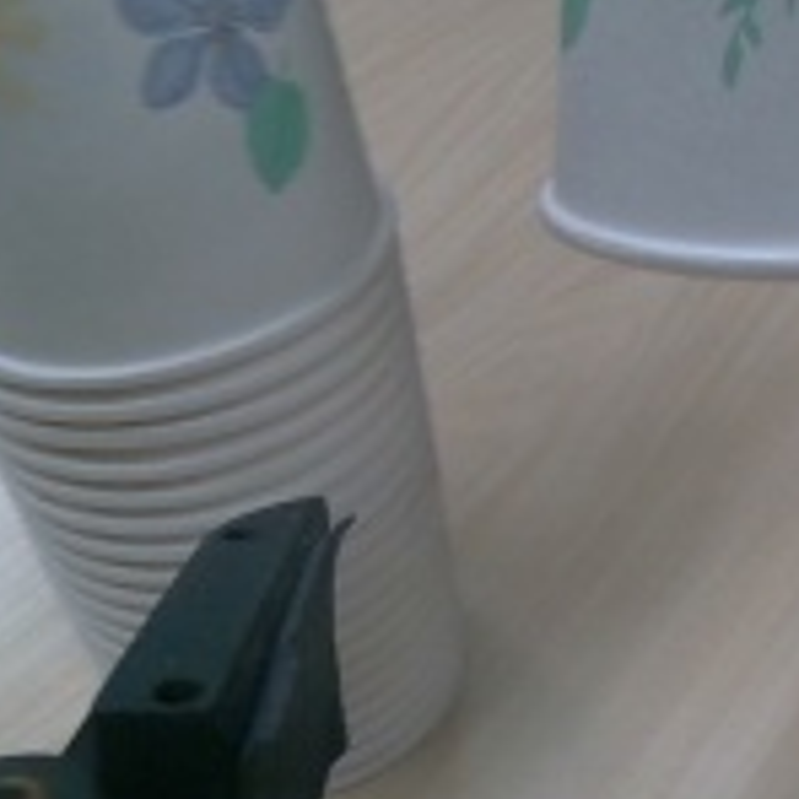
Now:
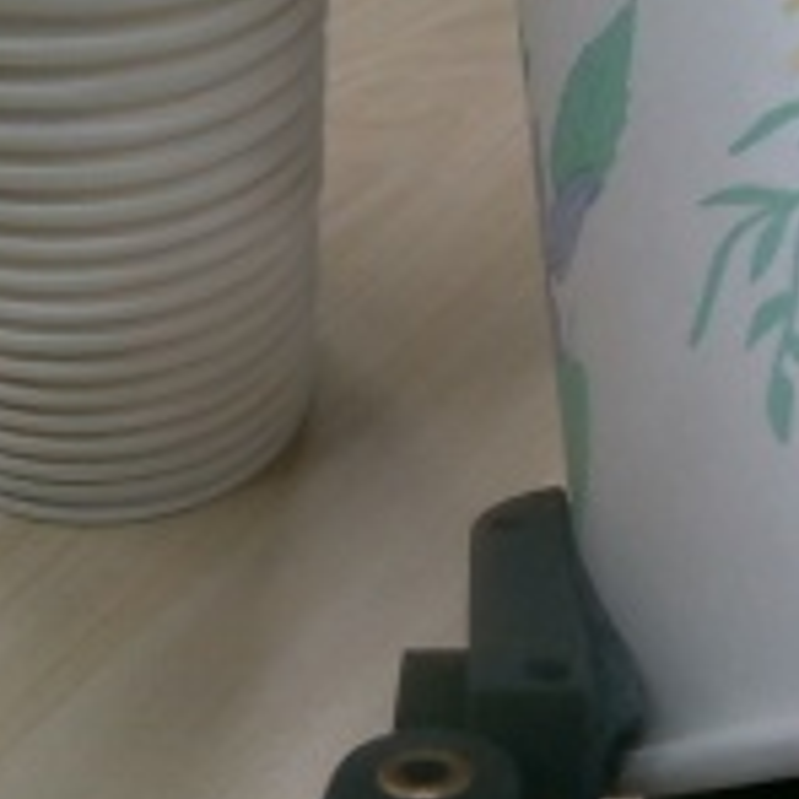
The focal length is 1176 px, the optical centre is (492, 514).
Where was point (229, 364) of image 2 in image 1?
[381, 655]
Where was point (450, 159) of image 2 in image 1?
[574, 417]
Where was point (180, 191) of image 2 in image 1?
hidden
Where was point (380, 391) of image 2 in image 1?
[525, 646]
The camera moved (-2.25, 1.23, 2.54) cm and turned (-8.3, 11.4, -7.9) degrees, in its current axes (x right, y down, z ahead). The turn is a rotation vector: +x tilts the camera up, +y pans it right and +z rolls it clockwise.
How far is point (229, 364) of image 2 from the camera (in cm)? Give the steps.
Match in image 1: (381, 655)
Lens distortion: small
With the camera's turn undone = (381, 655) rotated by (8.3, -11.4, 7.9) degrees = (132, 452)
Disparity in x = 132 − 229 = -97 px
Pixels from centre = 132 − 492 = -360 px
Depth = (focal length × move right − pixels from centre × move ahead) / disparity = (1176 × (-2.25) − (-360) × 2.54) / (-97) = (-2646 − (-914.4)) / (-97) = -1731.6 / (-97) = 17.9 cm
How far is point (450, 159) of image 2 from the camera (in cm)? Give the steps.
Match in image 1: (574, 417)
Lens distortion: small
With the camera's turn undone = (574, 417) rotated by (8.3, -11.4, 7.9) degrees = (364, 237)
Disparity in x = 364 − 450 = -86 px
Pixels from centre = 364 − 492 = -128 px
Depth = (focal length × move right − pixels from centre × move ahead) / disparity = (1176 × (-2.25) − (-128) × 2.54) / (-86) = (-2646 − (-325.12)) / (-86) = -2320.88 / (-86) = 27.0 cm
